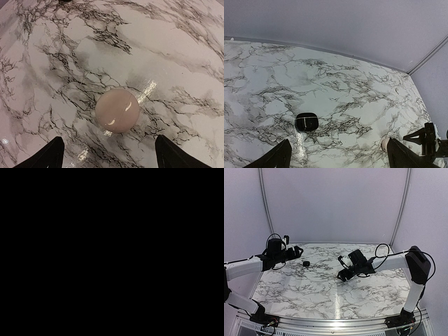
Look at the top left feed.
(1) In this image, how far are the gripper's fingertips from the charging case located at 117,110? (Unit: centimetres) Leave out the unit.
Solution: 4.0
